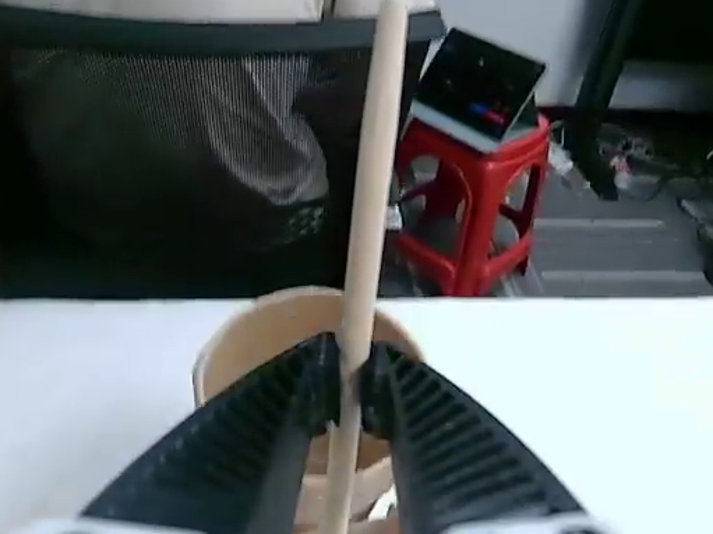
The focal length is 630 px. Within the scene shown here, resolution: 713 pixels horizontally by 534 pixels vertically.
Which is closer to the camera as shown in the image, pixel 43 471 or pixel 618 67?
pixel 43 471

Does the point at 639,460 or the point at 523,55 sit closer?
the point at 639,460

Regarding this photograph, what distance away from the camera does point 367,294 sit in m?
0.132

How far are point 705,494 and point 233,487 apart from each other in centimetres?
38.5

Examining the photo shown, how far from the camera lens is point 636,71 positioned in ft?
6.519

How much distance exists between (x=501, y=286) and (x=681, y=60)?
1022mm

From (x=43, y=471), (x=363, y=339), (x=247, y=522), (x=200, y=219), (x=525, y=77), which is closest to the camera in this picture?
(x=247, y=522)

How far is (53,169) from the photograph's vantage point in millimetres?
612

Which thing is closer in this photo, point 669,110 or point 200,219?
point 200,219

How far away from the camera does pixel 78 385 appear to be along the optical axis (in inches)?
16.06

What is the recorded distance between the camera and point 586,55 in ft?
6.723

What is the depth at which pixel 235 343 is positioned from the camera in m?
0.224

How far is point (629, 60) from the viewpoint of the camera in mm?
1947

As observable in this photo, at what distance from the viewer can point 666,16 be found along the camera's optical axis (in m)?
1.847

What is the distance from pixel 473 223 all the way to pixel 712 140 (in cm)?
120.8

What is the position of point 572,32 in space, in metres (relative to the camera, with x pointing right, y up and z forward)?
(0.686, 0.744, 1.993)

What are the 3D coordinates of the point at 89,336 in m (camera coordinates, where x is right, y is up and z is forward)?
(-0.182, -0.048, 0.436)

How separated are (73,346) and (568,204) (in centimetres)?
159.2

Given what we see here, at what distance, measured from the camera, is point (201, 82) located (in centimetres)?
54.3

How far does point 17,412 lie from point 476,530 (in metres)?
0.386

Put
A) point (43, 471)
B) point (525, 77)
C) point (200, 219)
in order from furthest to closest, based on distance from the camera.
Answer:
point (525, 77) → point (200, 219) → point (43, 471)

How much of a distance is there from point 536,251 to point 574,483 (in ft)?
4.275

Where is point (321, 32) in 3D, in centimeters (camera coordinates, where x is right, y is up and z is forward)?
(-2.8, 18.9, 50.5)
